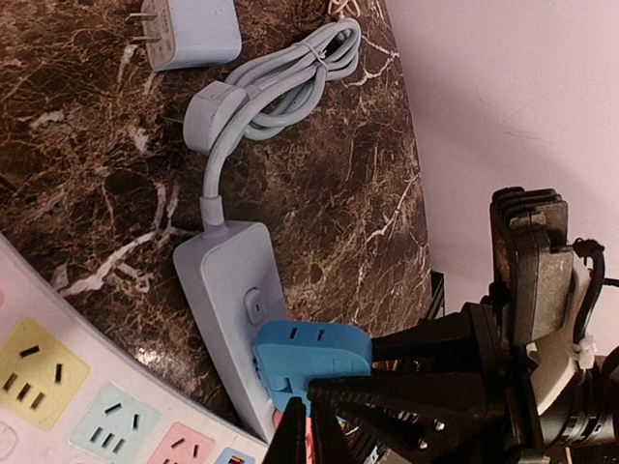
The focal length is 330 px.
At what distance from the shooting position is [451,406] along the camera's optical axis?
0.364 ft

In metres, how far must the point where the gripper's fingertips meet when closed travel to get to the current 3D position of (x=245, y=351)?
0.065

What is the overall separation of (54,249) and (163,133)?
0.255 ft

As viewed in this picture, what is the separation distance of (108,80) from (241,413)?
0.631 feet

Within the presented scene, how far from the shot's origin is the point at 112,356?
10.7cm

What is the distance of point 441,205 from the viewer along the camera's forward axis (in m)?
0.547

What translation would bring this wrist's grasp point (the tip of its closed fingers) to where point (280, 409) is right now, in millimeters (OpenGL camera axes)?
(-14, -42, -70)

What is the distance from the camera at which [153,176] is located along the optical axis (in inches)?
5.92

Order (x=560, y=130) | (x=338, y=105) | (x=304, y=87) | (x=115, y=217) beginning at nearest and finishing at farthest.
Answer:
(x=115, y=217) → (x=304, y=87) → (x=338, y=105) → (x=560, y=130)

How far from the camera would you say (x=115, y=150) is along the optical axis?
133mm

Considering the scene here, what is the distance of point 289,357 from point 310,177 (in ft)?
0.488

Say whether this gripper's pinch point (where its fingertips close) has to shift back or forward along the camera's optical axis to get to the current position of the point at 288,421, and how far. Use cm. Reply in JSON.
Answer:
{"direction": "back", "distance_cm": 1.8}

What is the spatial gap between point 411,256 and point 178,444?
390 millimetres

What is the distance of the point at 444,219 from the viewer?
556 mm

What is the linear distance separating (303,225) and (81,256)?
15.9 cm

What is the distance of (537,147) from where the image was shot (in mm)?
410

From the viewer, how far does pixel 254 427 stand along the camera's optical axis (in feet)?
0.569

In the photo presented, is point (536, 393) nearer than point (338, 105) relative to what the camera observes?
Yes

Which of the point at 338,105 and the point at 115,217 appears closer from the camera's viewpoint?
the point at 115,217

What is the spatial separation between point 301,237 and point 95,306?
0.154 m

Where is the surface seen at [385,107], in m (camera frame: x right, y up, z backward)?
(0.099, 0.147, -0.363)

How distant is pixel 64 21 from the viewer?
0.101 meters

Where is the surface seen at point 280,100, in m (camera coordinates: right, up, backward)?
(-0.014, 0.086, -0.203)

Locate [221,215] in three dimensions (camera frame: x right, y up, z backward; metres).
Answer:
(-0.036, 0.008, -0.144)

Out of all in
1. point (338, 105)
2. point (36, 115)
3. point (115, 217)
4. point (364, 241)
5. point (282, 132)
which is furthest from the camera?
point (364, 241)

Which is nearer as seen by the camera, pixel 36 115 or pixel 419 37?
pixel 36 115

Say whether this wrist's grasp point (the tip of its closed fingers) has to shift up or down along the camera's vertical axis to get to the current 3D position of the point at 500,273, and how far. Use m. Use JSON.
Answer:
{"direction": "up", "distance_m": 0.039}
